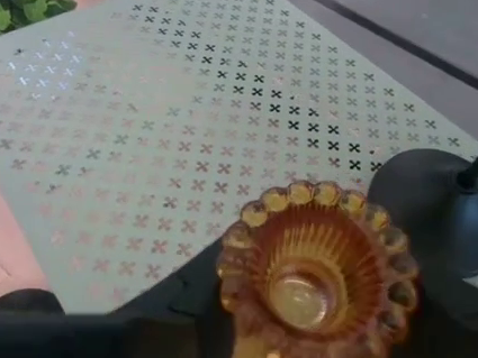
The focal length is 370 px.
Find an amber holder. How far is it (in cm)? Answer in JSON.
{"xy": [317, 267], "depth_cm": 8.8}
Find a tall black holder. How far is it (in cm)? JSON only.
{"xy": [435, 190], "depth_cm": 16.2}
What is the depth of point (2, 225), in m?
0.305
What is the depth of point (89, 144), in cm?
19.0
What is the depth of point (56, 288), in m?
0.151
